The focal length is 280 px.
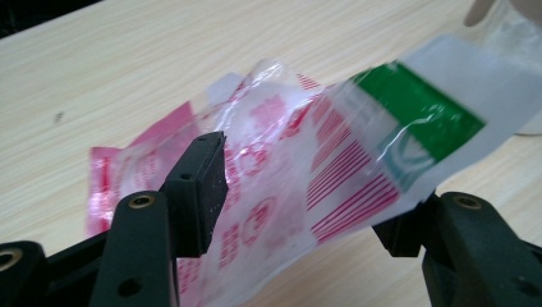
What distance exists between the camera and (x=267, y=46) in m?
0.290

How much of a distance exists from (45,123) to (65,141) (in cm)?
4.1

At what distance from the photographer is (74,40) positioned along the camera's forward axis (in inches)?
13.69

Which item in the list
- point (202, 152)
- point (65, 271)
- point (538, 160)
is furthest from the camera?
point (538, 160)

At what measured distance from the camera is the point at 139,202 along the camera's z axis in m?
0.073

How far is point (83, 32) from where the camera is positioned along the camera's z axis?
0.356 metres

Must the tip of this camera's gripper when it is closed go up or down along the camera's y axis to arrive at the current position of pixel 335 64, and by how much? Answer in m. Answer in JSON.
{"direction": "up", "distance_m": 0.086}

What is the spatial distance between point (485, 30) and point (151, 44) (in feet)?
1.038

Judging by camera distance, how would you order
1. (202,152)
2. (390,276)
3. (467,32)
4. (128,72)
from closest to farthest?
(202,152), (390,276), (467,32), (128,72)

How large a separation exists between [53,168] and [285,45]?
0.242 m

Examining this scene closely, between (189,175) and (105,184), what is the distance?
175 mm

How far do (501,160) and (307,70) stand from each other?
166 millimetres

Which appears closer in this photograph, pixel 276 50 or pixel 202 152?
pixel 202 152

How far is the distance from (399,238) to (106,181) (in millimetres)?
216

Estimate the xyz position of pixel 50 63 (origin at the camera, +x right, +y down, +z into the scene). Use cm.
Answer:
(-26.2, -10.8, 32.6)

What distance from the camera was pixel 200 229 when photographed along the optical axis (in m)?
0.080

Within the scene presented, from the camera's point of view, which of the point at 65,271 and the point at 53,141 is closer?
the point at 65,271

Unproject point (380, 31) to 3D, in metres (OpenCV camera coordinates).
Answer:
(0.111, -0.125, 0.280)

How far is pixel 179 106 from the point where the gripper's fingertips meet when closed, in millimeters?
178

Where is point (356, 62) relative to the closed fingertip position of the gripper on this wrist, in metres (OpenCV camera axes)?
(0.070, -0.088, 0.148)

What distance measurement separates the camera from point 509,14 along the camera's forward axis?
16.0 cm

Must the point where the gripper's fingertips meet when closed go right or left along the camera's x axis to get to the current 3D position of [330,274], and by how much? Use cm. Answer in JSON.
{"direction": "right", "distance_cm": 2.5}

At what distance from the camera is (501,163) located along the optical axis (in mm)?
187

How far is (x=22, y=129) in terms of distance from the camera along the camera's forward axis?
10.50 inches

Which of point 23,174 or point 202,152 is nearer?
point 202,152

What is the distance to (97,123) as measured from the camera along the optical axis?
0.848ft

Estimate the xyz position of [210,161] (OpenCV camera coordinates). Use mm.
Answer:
(-19, 2, 87)
